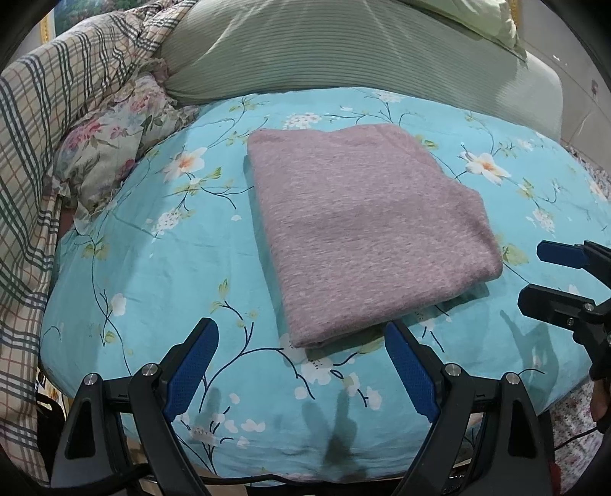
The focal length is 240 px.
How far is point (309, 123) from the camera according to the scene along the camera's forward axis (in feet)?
1.309

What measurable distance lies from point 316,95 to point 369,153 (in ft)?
0.996

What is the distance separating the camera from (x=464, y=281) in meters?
0.169

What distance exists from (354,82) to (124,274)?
615 mm

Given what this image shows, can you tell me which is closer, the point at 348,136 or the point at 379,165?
the point at 379,165

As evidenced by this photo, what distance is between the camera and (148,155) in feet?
1.373

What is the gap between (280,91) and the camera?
0.484 meters

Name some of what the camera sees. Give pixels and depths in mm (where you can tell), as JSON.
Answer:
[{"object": "mauve knit garment", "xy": [366, 237], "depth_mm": 200}, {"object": "bed", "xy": [160, 267], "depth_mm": 236}, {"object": "green pillow", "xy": [343, 50]}]

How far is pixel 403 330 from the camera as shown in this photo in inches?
3.77

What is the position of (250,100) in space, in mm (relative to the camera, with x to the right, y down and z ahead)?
(-120, -368, 464)

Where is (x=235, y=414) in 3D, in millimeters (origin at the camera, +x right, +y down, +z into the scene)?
(-50, 122, 144)

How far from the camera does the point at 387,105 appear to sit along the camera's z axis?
0.424m

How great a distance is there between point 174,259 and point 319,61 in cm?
53.4

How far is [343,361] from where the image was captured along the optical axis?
6.46 inches

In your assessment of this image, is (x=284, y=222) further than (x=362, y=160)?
No

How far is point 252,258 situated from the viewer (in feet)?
0.769

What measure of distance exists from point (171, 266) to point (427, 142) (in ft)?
1.540

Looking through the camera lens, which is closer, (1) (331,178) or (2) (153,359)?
(2) (153,359)
